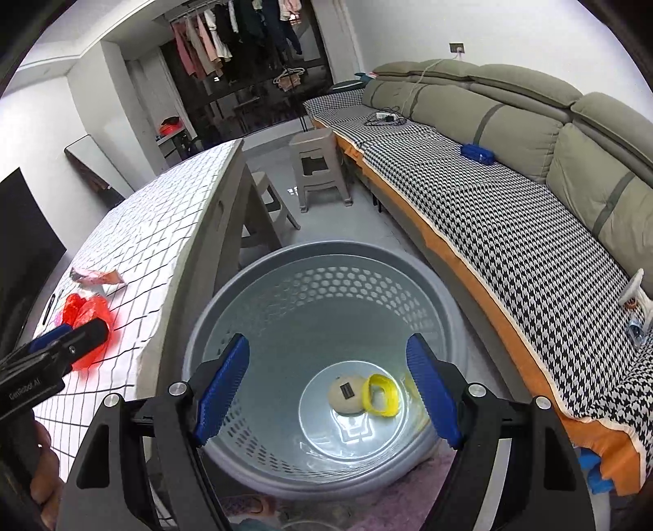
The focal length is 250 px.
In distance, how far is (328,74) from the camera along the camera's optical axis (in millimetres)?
2761

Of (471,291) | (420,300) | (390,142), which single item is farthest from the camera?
(390,142)

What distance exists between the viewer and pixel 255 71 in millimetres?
2462

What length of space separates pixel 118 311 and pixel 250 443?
0.27 m

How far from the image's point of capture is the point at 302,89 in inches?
110.85

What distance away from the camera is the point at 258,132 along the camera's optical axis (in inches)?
125.28

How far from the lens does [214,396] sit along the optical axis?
0.233 feet

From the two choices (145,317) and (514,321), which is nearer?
(145,317)

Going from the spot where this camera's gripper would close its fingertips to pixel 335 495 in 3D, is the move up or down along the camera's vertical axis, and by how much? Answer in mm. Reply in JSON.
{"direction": "down", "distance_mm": 102}

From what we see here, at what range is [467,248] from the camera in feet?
1.99

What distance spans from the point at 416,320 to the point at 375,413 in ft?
0.61

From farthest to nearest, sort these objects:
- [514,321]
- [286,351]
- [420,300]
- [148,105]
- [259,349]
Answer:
[148,105] > [514,321] > [286,351] > [259,349] > [420,300]

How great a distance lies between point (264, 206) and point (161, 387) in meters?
0.99

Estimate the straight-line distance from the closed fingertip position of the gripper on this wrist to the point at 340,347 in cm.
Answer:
29.5

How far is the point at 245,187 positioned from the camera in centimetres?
81.9

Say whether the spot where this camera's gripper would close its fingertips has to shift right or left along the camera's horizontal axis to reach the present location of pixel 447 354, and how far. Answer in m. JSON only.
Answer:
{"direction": "right", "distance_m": 0.094}

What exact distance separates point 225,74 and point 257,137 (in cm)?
116.1

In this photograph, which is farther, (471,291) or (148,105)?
(148,105)

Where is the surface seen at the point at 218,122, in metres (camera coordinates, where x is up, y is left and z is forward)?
(2.308, 1.604, 2.923)

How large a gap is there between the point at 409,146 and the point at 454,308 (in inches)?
46.18

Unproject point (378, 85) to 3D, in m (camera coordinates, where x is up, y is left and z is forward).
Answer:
(1.887, -0.500, 1.886)

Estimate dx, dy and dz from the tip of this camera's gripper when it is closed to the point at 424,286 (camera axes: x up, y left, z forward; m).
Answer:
(0.030, -0.090, 0.097)

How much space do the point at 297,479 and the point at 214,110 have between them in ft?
13.19

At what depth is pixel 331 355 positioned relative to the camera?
42.8 centimetres

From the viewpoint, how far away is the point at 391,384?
0.37 m

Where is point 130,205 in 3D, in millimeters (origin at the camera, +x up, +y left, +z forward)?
(292, 779, 735)

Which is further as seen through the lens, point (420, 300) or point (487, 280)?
point (487, 280)
